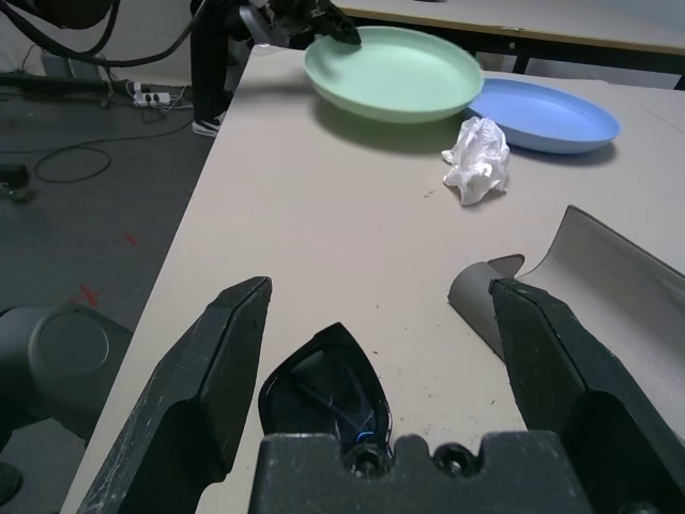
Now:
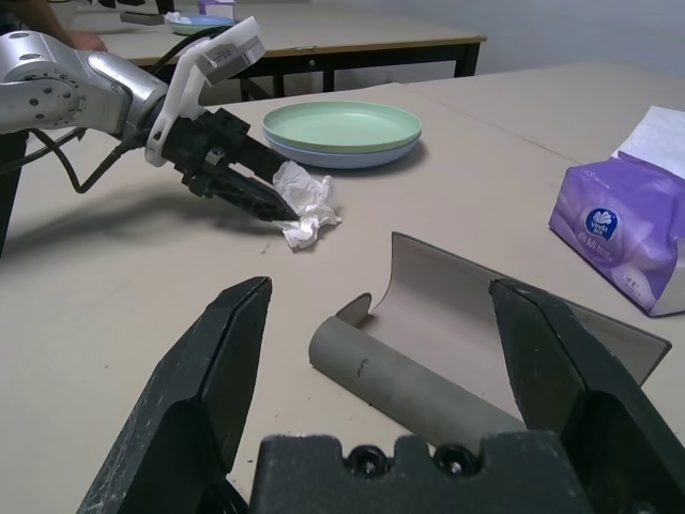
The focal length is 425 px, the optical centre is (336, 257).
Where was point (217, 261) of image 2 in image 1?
[381, 191]
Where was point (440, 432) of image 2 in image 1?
hidden
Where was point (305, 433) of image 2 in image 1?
[428, 350]
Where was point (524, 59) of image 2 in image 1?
out of view
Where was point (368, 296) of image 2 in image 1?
[521, 257]
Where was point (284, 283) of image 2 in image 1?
[441, 227]
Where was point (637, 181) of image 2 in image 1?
out of view
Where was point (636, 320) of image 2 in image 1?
out of view
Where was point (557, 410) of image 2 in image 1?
on the gripper
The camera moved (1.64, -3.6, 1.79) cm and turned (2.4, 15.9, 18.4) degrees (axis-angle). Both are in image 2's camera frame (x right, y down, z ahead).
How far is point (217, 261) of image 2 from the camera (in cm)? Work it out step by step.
In image 1: (381, 191)
Lens distortion: small
With the camera's turn undone = (381, 191) rotated by (-2.4, -15.9, -18.4) degrees = (244, 216)
Parallax in y = 216 - 261 = -45 px
Pixels from centre = 216 - 257 = -41 px
Depth = (focal length * move down - pixels from centre * move ahead) / parallax = (425 * (-3.6) - (-41) * 1.79) / (-45) = (-1530 - (-73.39)) / (-45) = -1456.61 / (-45) = 32.4 cm
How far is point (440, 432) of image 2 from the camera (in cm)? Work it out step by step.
In image 1: hidden, so can't triangulate
Depth by eye ~ 19.7 cm
